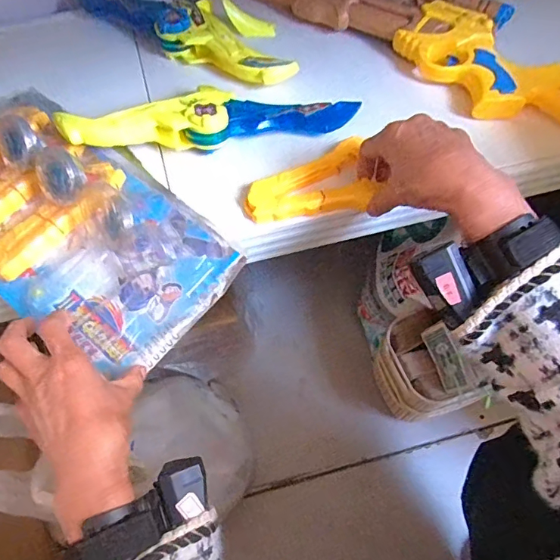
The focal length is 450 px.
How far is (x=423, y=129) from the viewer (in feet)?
1.225

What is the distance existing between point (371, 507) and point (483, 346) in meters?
0.412

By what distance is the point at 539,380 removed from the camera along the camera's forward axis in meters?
0.315

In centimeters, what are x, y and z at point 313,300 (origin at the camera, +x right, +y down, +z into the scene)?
(5.7, 4.2, 78.2)

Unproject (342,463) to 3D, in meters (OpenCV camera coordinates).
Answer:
(0.096, 0.289, 0.665)

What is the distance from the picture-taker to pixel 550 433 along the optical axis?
0.320m

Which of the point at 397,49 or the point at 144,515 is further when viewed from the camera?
the point at 397,49

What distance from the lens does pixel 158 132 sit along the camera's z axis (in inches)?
18.77

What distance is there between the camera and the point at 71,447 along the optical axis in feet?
0.925

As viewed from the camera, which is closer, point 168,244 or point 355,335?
point 168,244

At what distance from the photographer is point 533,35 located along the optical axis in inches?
26.96

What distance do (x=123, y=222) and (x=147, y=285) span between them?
0.196ft

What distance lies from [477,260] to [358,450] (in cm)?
44.3

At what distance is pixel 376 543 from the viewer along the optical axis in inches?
23.85

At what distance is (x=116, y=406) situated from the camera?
31.0 cm

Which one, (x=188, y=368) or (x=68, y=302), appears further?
(x=188, y=368)

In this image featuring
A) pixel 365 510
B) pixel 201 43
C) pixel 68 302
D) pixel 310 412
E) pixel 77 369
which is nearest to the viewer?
pixel 77 369

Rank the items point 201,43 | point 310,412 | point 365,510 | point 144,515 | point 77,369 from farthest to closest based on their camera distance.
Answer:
1. point 310,412
2. point 365,510
3. point 201,43
4. point 77,369
5. point 144,515

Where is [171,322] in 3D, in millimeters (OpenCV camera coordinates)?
(-98, 41, 400)

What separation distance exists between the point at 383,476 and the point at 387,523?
0.067 m

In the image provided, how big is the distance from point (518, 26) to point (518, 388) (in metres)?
0.589

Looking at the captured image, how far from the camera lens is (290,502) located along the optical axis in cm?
62.9

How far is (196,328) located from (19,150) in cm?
29.7
